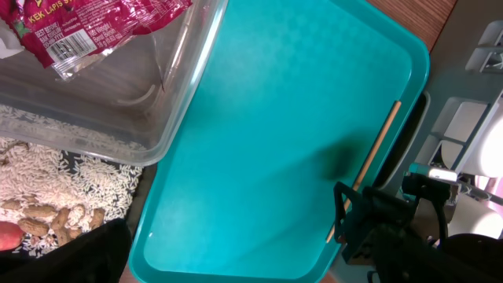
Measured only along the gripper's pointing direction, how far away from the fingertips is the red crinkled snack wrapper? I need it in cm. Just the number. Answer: 14.5
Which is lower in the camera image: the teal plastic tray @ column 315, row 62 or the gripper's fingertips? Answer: The gripper's fingertips
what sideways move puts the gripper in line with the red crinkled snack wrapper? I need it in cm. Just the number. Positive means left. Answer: 14.4
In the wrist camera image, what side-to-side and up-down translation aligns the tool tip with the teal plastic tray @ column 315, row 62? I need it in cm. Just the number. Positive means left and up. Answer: [-7.7, 2.3]
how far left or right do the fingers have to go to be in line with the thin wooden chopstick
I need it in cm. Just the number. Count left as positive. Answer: -20.7
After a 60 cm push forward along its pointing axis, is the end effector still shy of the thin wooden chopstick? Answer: No
